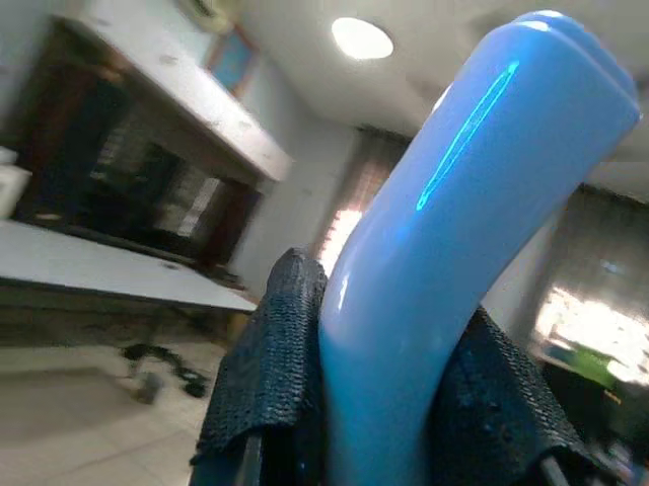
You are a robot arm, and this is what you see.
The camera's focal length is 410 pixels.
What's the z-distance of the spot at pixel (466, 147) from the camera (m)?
0.064 m

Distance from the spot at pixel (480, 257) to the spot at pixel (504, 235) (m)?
0.005 m

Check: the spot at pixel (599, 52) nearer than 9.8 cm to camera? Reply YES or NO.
YES

